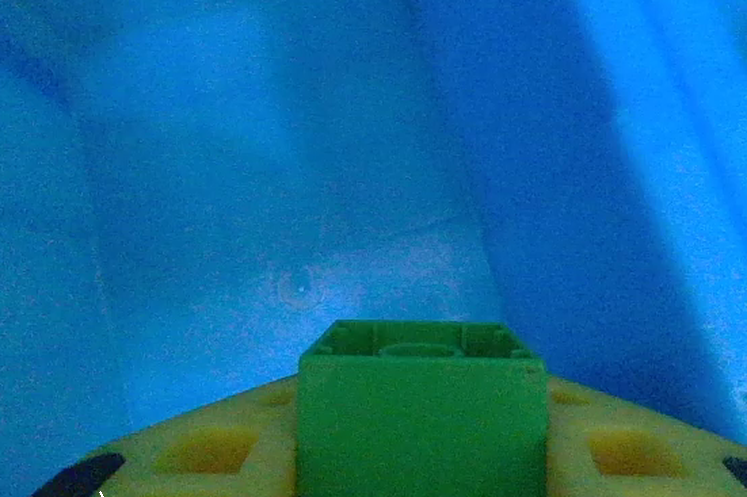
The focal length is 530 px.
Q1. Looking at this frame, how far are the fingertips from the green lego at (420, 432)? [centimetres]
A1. 2.7 centimeters.

